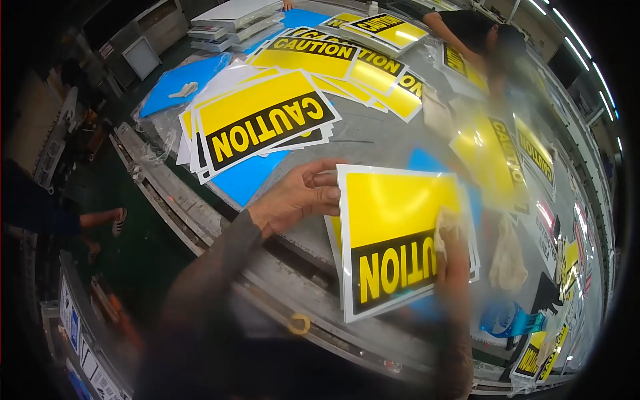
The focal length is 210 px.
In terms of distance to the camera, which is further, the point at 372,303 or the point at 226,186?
the point at 226,186

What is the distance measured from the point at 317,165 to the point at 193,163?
334 millimetres

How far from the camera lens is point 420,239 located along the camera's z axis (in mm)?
358

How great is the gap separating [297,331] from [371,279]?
0.153 m

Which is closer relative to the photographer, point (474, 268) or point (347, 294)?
point (347, 294)

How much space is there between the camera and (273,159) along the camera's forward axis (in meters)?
0.454

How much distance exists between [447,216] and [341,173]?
0.904ft

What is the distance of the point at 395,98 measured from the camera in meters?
0.505

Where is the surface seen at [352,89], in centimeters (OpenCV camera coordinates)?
(10.9, -31.9, 51.3)

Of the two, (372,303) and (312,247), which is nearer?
(372,303)

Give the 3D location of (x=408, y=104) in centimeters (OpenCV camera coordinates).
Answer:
(27.4, -28.0, 50.0)

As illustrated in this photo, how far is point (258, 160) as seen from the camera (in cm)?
45.3

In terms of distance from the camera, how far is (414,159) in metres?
0.446

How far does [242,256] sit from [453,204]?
17.86 inches

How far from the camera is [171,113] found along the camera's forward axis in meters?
0.510

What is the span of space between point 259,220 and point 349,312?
203mm

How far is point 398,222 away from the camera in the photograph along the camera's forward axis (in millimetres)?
338

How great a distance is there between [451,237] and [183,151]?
681 millimetres

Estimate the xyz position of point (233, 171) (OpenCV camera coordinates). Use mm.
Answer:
(-186, -69, 444)

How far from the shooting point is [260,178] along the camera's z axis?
44.0cm

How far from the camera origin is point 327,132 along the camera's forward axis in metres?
0.472
